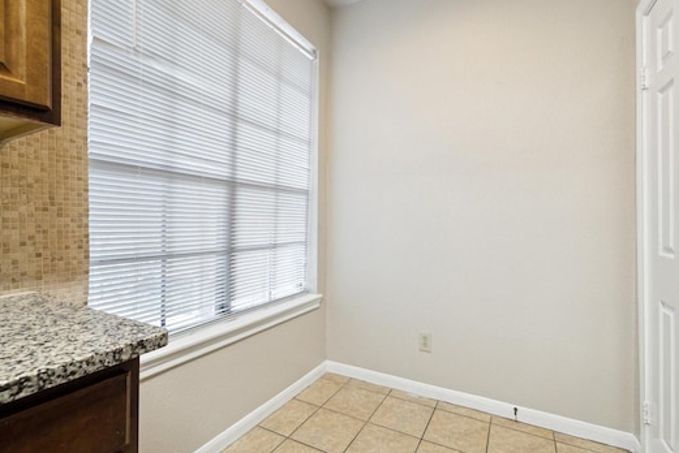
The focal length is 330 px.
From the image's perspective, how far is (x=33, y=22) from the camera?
32.1 inches

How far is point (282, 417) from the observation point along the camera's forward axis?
1977 mm

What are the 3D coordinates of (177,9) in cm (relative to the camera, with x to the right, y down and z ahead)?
(-74, -100, 154)

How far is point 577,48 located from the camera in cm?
168

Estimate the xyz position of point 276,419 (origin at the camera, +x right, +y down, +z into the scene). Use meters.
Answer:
(-0.35, 1.12, 1.95)

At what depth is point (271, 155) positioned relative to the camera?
2.13m

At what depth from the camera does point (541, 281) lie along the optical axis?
5.91 feet

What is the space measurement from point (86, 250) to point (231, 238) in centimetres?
70

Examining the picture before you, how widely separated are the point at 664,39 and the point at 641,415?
1.69 meters

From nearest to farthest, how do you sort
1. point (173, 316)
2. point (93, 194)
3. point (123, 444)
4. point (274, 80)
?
point (123, 444) → point (93, 194) → point (173, 316) → point (274, 80)

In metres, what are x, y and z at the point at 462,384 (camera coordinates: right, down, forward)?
(0.78, 1.00, 2.05)

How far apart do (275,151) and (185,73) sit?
699 millimetres

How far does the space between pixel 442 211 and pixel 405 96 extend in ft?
2.73

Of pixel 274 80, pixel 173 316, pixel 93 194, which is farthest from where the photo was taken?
pixel 274 80

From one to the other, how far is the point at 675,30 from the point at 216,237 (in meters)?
2.21

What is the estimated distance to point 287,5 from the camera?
208cm

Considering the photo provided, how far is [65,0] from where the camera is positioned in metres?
1.14

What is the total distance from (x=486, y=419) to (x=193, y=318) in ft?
5.71

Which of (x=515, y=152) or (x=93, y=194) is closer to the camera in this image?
(x=93, y=194)

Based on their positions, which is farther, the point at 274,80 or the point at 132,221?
the point at 274,80

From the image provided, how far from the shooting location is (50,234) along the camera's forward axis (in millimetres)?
1128

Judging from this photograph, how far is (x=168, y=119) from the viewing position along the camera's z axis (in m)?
1.53

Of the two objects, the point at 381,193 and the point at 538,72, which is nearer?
the point at 538,72
